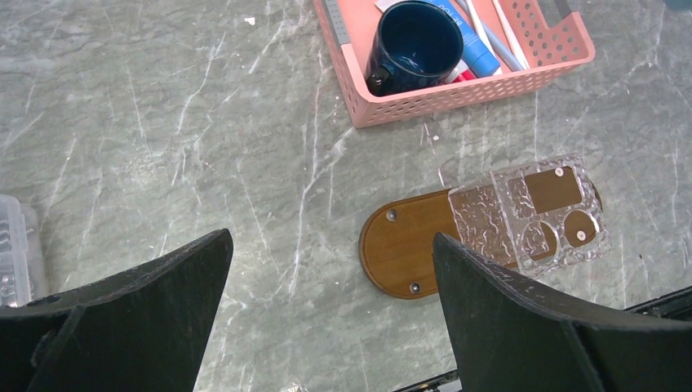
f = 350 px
Should the gripper translate right or left in the image frame to increase separation from the dark-blue mug located at [419, 41]?
Answer: left
To get to the tray located at [558, 45] in this view, which way must the dark-blue mug located at [419, 41] slide, left or right?
Answer: right
Will moving the gripper forward by 40 cm overshoot the tray located at [558, 45] at the fingertips? True or false?
Answer: True
